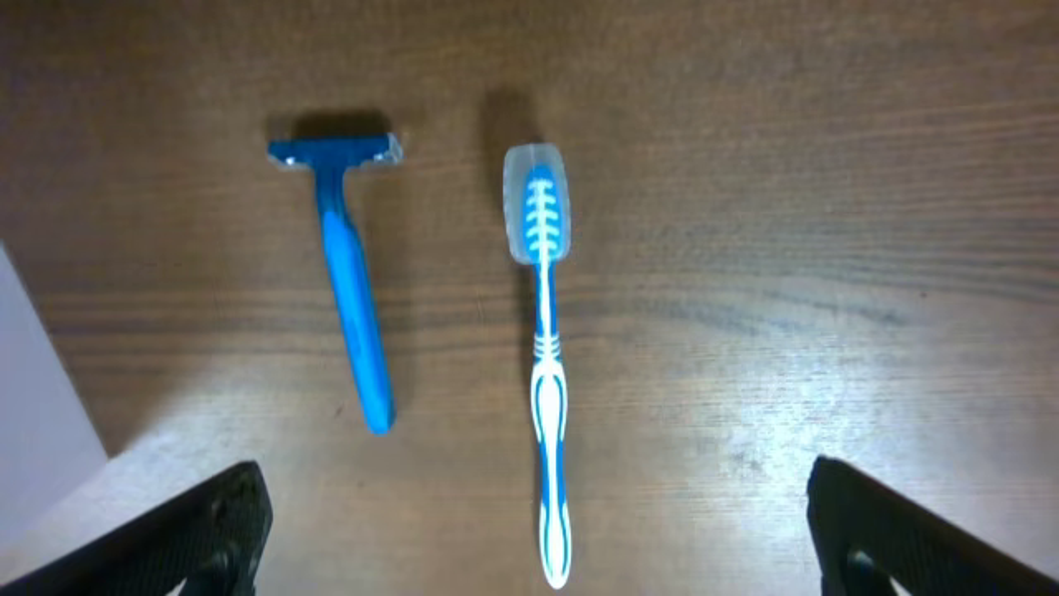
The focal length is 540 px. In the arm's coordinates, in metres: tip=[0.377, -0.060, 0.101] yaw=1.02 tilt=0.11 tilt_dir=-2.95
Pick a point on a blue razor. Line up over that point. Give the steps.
Blue razor: pixel (328, 156)
Where the gripper would land: (546, 310)
Offset right in the image ≈ -0.071 m
Offset up in the image ≈ 0.048 m
Image right, in the arm's axes = (cos(yaw), sin(yaw)) = (cos(1.02), sin(1.02)) = (0.523, 0.852)
Image up, in the arm's axes = (-sin(yaw), cos(yaw)) = (-0.852, 0.523)
Move = offset right × image right + offset up × image up = -0.071 × (0.523, 0.852) + 0.048 × (-0.852, 0.523) = (-0.078, -0.035) m
New position = tip + move = (0.377, -0.060) + (-0.078, -0.035) = (0.299, -0.095) m
Distance to move = √((-0.078)² + (-0.035)²) = 0.085 m
Lined up before the move (within 0.02 m)? 0.085 ≥ 0.02, so no
